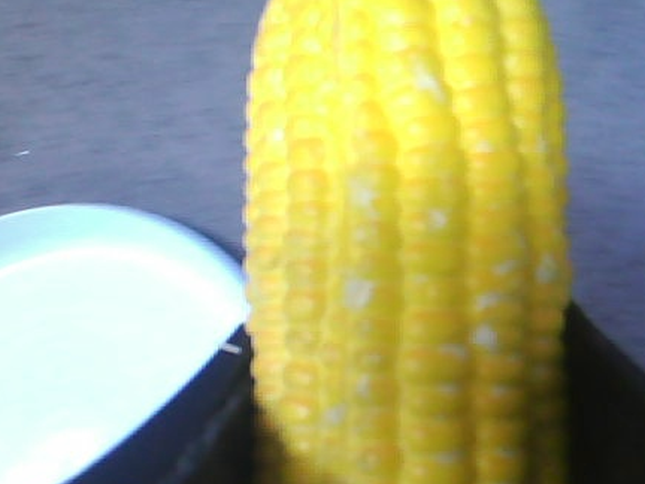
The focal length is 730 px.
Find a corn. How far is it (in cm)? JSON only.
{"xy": [409, 269], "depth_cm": 9.4}
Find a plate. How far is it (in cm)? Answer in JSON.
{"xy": [73, 315], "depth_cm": 28.9}
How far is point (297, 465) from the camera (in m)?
0.093
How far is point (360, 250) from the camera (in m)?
0.094
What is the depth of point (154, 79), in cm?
33.4
